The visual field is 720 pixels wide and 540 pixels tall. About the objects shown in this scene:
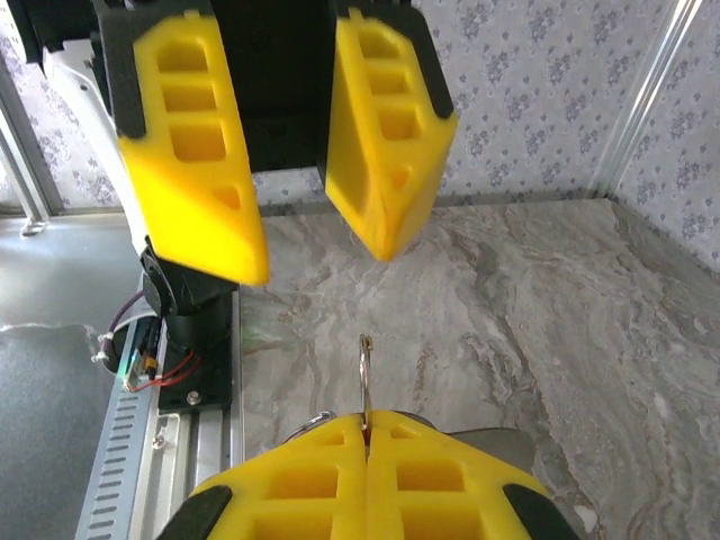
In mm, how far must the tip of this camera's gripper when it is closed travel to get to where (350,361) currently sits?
414

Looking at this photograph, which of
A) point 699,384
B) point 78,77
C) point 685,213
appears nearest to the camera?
point 78,77

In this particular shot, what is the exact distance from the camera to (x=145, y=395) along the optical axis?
44.8 centimetres

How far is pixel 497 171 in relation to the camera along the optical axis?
0.838 m

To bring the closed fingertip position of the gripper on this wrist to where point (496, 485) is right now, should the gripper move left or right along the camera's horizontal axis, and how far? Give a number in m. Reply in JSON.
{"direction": "right", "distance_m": 0.018}

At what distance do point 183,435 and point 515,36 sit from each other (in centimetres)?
71.9

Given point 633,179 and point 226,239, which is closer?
point 226,239

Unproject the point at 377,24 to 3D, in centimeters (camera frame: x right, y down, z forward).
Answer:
(0.4, -6.6, 11.7)

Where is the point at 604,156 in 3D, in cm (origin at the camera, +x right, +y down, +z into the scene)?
(48.4, -22.6, 86.8)

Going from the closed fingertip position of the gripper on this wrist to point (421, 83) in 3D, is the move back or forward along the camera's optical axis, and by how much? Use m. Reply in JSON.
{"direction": "forward", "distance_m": 0.020}

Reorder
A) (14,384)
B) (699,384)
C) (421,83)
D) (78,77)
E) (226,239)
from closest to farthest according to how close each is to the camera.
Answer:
1. (226,239)
2. (421,83)
3. (78,77)
4. (14,384)
5. (699,384)

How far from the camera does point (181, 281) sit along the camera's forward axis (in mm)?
404

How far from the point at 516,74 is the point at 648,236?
0.363 metres

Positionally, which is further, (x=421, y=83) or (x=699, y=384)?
(x=699, y=384)

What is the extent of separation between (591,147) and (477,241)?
354mm

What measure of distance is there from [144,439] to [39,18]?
0.382 metres

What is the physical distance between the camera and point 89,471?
1.261 ft

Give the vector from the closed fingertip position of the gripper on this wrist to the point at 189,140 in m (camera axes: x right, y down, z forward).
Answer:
(-0.039, -0.064, 0.003)

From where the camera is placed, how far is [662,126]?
2.549 ft

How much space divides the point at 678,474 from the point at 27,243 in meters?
0.841

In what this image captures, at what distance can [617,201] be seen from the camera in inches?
34.89

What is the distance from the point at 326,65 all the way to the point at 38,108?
0.670 m

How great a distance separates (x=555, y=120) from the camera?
79.6 centimetres

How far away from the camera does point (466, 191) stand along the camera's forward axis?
2.797ft

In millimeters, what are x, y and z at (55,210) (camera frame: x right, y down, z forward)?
(-481, -94, 684)

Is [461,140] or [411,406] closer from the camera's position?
[411,406]

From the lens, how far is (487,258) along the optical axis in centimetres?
67.5
